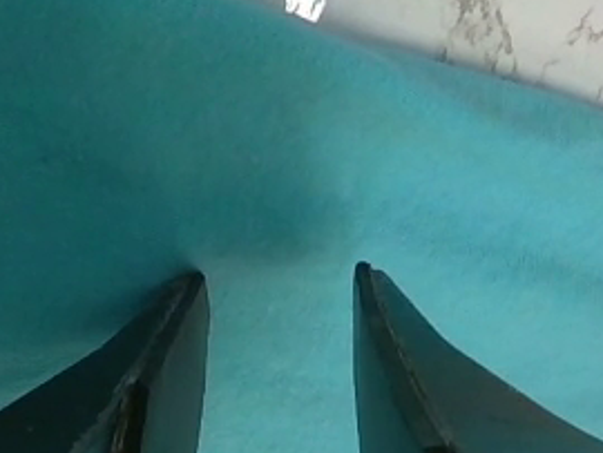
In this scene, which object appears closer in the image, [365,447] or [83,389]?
[83,389]

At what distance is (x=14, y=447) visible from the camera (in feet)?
0.250

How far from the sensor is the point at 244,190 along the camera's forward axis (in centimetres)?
14.6

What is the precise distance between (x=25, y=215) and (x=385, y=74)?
6.5 cm

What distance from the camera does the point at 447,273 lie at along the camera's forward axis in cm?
18.9

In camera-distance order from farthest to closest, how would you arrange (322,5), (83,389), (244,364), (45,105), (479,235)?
(479,235)
(244,364)
(322,5)
(45,105)
(83,389)

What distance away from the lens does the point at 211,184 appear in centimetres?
14.1

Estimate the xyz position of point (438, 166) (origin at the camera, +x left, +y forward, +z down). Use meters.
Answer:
(-0.026, 0.169, -0.012)

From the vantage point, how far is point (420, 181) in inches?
6.65

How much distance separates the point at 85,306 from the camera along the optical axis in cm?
13.8

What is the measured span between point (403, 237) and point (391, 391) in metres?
0.080

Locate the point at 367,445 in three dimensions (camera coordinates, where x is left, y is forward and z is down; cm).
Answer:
(-0.9, 12.3, 3.0)

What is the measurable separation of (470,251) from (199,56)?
85 millimetres

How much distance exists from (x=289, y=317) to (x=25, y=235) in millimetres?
58

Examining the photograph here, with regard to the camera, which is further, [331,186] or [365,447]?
[331,186]

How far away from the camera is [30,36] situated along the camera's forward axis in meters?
0.112

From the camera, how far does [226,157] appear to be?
0.461 feet

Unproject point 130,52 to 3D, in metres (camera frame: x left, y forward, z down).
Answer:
(0.024, 0.122, -0.025)

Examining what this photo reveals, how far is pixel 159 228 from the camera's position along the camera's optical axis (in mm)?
140

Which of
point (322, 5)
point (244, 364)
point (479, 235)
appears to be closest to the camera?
point (322, 5)

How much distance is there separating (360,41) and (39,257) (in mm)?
64

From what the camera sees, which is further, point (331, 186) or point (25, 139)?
point (331, 186)

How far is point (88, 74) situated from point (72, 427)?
0.180ft
